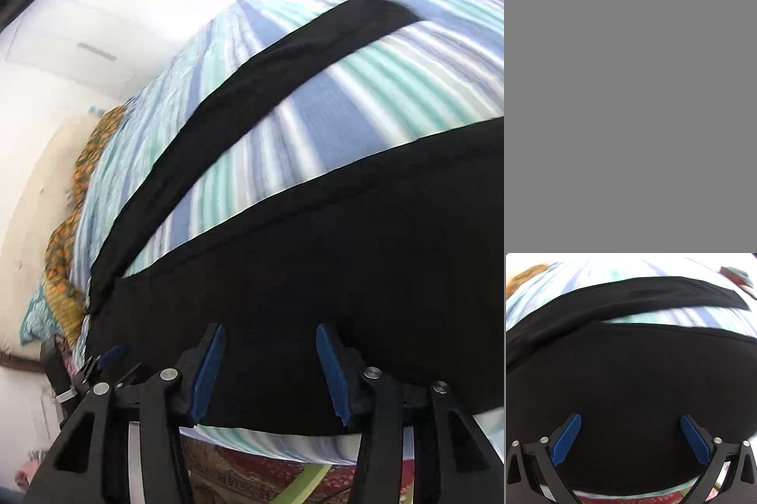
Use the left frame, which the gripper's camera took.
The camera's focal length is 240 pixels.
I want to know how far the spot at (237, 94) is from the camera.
23.1cm

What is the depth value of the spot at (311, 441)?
10.7cm

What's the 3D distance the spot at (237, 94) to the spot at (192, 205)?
14.0cm

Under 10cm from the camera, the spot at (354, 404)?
yes

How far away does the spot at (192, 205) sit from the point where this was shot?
25.3cm

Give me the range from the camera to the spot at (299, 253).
14.9cm

